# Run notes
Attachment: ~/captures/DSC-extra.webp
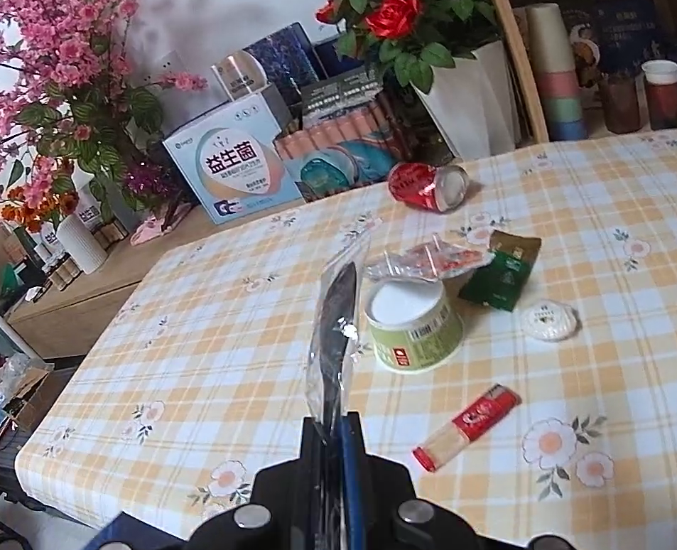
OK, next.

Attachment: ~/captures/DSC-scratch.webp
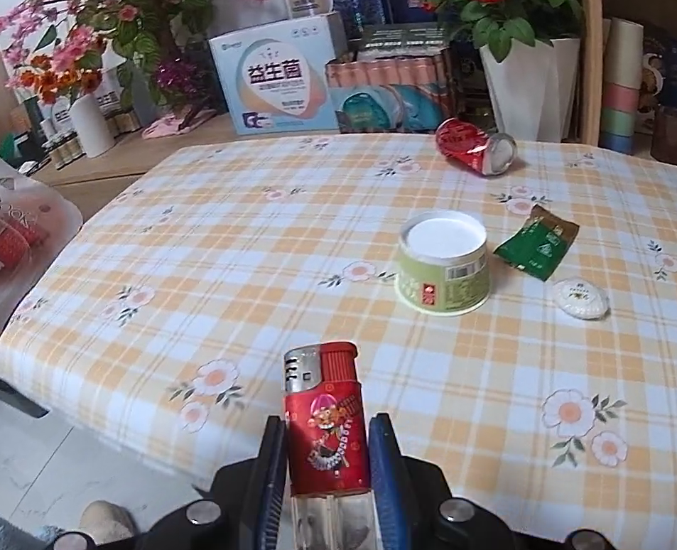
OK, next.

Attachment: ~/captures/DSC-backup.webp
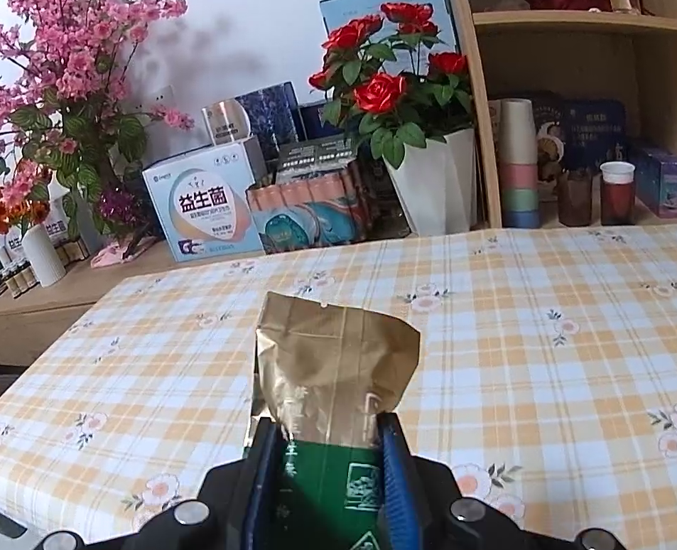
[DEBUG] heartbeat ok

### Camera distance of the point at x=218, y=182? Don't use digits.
eight hundred eighty-one millimetres

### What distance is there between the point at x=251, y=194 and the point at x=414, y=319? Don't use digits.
four hundred thirty-six millimetres

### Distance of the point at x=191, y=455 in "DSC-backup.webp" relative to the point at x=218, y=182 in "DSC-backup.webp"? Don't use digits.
six hundred thirty millimetres

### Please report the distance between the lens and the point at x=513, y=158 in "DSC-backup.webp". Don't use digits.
six hundred seventy millimetres

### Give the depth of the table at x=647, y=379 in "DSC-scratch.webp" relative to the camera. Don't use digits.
two hundred sixty-one millimetres

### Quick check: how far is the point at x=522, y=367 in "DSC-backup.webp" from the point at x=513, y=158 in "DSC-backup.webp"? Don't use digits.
four hundred eleven millimetres

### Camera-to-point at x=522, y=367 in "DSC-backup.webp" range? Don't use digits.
three hundred ninety-six millimetres

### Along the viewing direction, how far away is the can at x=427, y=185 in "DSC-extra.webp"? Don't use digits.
five hundred thirty-seven millimetres

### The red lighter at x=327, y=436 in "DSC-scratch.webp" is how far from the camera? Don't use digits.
one hundred nineteen millimetres

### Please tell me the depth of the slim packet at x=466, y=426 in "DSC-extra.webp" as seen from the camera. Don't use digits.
two hundred ninety millimetres

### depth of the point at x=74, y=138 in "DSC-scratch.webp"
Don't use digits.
one thousand two hundred twelve millimetres

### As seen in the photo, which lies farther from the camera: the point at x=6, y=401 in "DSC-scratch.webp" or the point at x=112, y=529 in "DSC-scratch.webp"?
the point at x=6, y=401 in "DSC-scratch.webp"

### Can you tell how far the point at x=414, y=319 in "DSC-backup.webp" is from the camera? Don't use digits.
five hundred eleven millimetres

